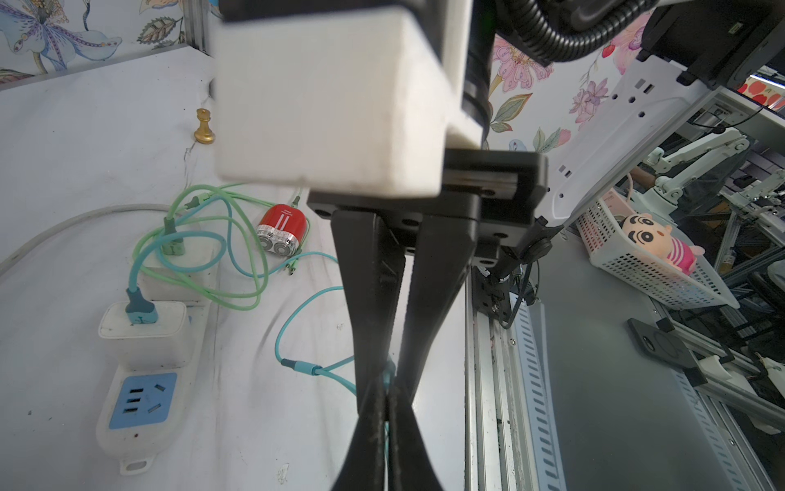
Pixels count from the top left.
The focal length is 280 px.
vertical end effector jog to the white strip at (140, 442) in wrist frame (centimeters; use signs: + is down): 12.1
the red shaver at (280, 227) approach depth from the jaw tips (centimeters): 26.0
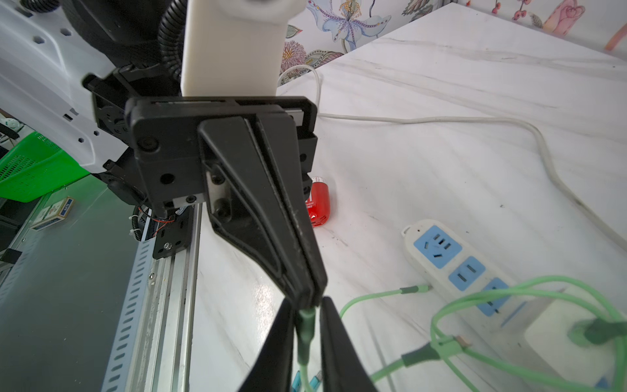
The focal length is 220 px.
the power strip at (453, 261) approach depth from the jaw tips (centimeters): 10.5
